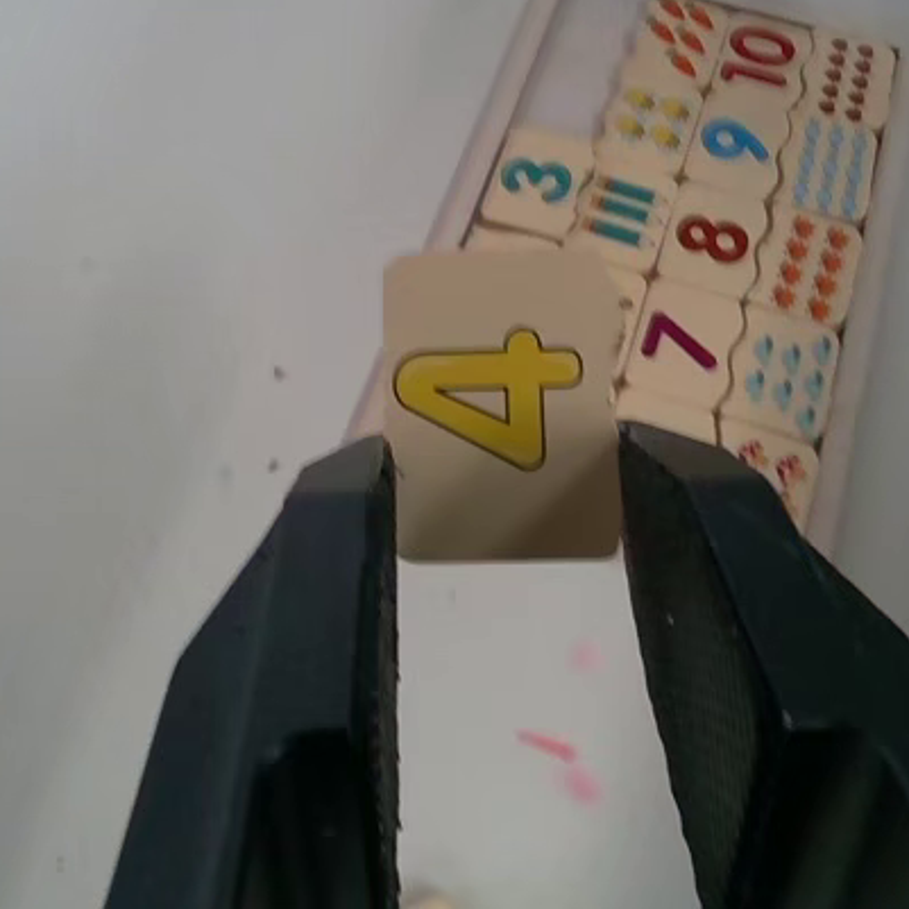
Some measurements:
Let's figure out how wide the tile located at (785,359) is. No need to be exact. 29 mm.
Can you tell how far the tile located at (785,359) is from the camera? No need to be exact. 249 mm.
